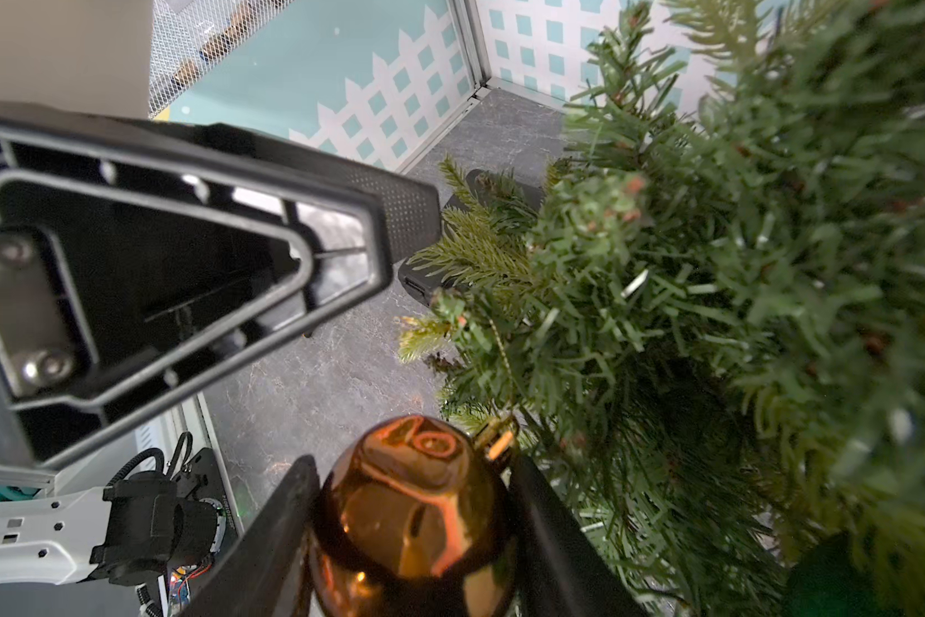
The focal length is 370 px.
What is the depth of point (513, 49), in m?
0.65
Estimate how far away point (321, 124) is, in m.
0.62
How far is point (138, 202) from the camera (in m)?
0.07
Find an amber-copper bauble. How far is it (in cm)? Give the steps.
Location: (412, 539)
Opposite edges: (314, 516), (509, 516)
Size in pixels = 509 - 314 = 195 px
Physical size ≈ 3.9 cm
Distance from the camera = focal length × physical size / size in pixels = 370 × 3.9 / 195 = 7.4 cm
